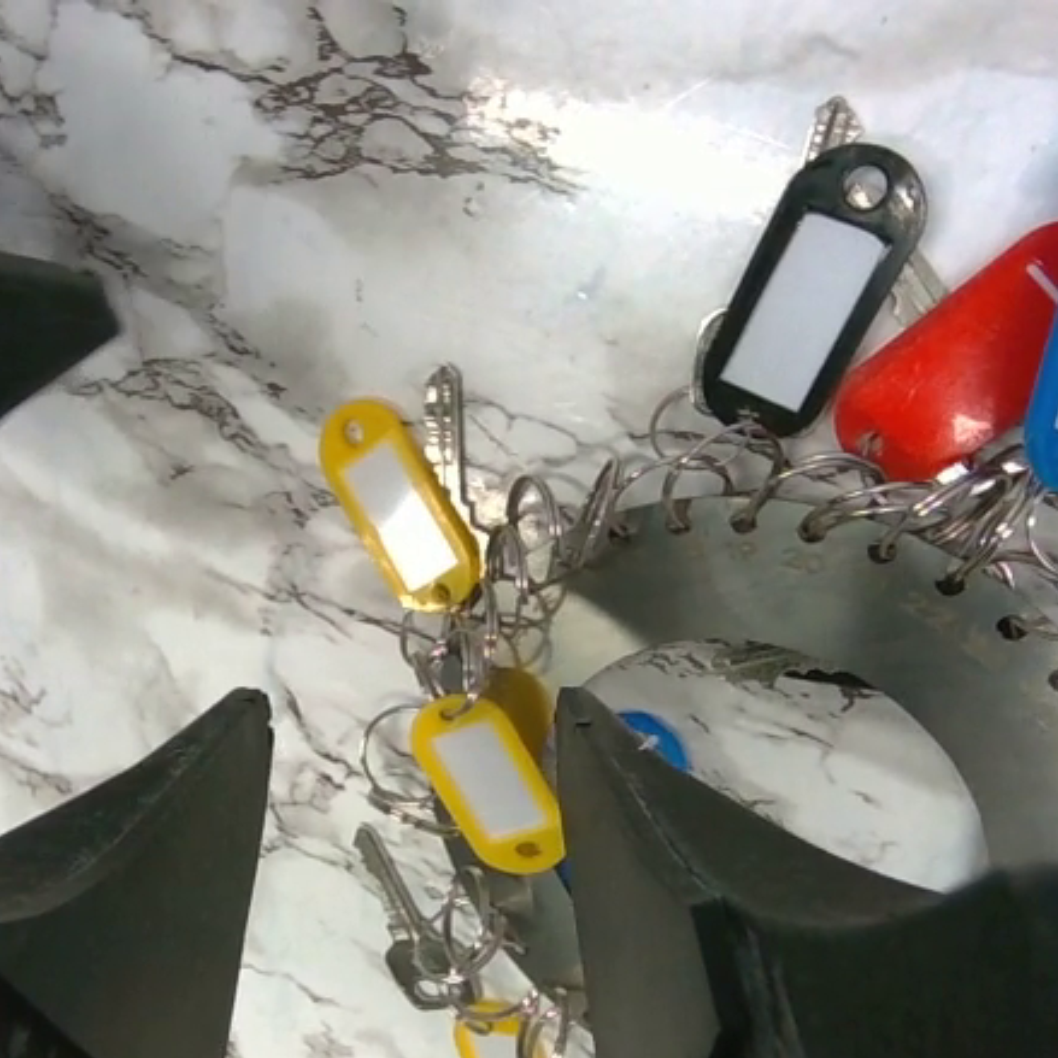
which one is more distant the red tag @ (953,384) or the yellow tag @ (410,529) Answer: the yellow tag
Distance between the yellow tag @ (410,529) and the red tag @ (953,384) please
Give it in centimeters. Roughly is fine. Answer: 10 cm
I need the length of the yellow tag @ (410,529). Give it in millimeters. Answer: 48 mm
